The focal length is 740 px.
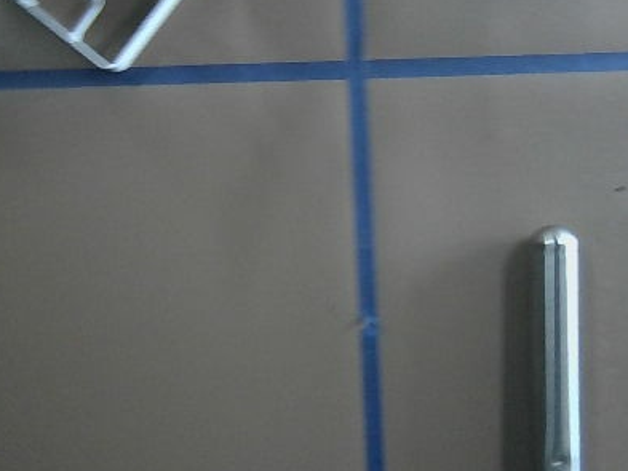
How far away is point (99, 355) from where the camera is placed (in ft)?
1.315

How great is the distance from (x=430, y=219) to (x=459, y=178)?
0.026 m

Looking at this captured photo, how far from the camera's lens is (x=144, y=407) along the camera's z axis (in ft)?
1.318

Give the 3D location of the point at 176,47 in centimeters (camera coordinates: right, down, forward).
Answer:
(-7.1, -9.8, 38.6)

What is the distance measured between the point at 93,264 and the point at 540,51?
0.258 meters

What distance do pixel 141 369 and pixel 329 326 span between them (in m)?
0.101

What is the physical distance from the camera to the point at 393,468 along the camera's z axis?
398 mm

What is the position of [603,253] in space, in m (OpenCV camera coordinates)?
(0.152, 0.009, 0.383)

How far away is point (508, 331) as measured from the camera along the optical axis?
0.389 meters

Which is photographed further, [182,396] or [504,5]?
[182,396]

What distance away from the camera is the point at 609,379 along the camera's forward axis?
388mm

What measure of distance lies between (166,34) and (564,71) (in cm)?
20.8

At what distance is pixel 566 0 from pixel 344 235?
0.553ft

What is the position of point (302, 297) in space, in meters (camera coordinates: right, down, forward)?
(-0.006, 0.033, 0.393)

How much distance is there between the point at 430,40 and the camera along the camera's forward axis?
0.379 m

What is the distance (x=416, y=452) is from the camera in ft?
1.301

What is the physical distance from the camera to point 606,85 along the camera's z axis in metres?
0.376

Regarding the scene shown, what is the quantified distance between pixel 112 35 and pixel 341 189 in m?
0.142

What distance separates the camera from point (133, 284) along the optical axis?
1.302 feet
